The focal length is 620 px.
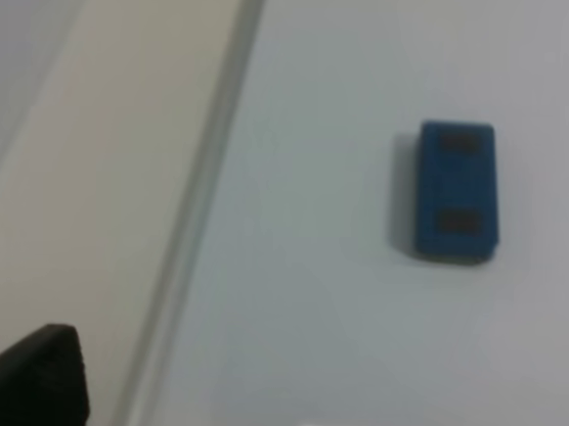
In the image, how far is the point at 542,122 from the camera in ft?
1.58

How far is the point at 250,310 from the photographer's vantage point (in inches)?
16.39

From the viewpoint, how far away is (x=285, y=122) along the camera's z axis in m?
0.50

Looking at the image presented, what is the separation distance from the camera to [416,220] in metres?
0.43

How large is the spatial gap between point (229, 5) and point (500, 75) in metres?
0.25

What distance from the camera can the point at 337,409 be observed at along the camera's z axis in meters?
0.38

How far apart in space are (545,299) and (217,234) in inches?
8.99

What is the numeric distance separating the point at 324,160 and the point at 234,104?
9.4 centimetres

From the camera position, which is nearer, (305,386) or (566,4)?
(305,386)

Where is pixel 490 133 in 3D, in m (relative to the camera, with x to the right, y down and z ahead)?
(0.149, -0.058, 0.451)

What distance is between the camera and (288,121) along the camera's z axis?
1.630 ft

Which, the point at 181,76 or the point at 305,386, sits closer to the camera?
the point at 305,386

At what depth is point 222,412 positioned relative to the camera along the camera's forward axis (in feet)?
1.25

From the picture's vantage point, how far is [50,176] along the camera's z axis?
0.48 m

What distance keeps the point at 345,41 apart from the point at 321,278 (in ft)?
0.74

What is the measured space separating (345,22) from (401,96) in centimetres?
9.7

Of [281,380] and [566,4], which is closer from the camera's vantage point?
[281,380]

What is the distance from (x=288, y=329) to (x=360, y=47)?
0.26 meters

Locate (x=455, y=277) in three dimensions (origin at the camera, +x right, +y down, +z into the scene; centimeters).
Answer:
(11.7, 4.4, 42.4)

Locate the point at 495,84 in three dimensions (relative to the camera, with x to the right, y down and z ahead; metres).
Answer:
(0.170, -0.104, 0.504)

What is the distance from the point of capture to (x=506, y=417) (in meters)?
0.38
